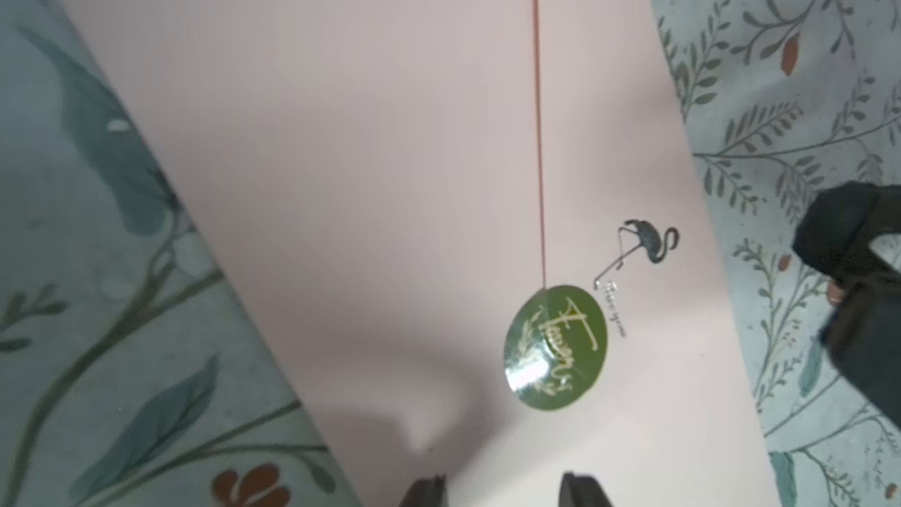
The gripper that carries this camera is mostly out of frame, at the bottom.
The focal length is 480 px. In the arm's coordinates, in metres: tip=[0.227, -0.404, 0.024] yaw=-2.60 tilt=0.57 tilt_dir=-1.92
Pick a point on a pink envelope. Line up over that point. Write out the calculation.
Pink envelope: pixel (348, 70)
Where the gripper would land: (496, 474)
Gap right in the image ≈ -0.027 m
Gap up in the image ≈ 0.078 m
Image right, in the arm's axes = (cos(yaw), sin(yaw)) = (cos(-2.60), sin(-2.60)) = (-0.857, -0.516)
Image up, in the arm's axes = (-sin(yaw), cos(yaw)) = (0.516, -0.857)
Move = gap right * image right + gap up * image up = -0.027 * (-0.857, -0.516) + 0.078 * (0.516, -0.857) = (0.063, -0.053) m
Target = tip + move = (0.227, -0.404) + (0.063, -0.053) = (0.290, -0.457) m
Distance to move = sqrt(0.063^2 + (-0.053)^2) = 0.082 m
Already lined up (within 0.02 m)? 0.082 >= 0.02, so no
